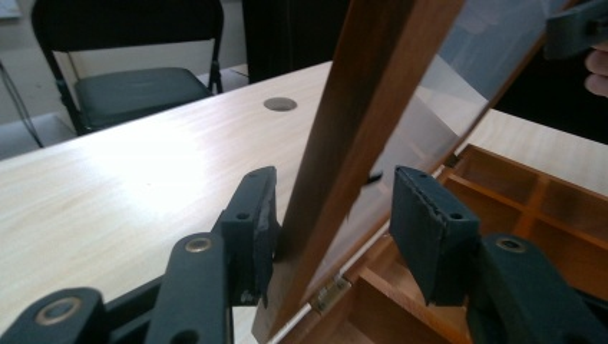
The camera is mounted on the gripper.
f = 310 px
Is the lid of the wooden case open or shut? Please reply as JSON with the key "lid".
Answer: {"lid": "open"}
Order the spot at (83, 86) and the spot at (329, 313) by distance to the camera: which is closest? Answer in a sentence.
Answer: From the camera's viewpoint, the closer of the spot at (83, 86) and the spot at (329, 313) is the spot at (329, 313).
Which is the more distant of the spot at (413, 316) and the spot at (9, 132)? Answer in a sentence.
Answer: When the spot at (413, 316) and the spot at (9, 132) are compared by camera distance, the farther is the spot at (9, 132).
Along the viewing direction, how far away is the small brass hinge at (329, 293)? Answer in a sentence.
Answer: The small brass hinge at (329, 293) has a depth from the camera of 15.9cm.
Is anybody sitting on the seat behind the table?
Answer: No, it's empty.
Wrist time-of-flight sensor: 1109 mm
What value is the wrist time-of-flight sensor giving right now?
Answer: The wrist time-of-flight sensor reads 1109 mm.
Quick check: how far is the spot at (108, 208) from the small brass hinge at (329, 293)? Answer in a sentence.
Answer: The direct distance between the spot at (108, 208) and the small brass hinge at (329, 293) works out to 21.5cm.
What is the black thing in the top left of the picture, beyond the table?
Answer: It's a black chair with a padded seat.
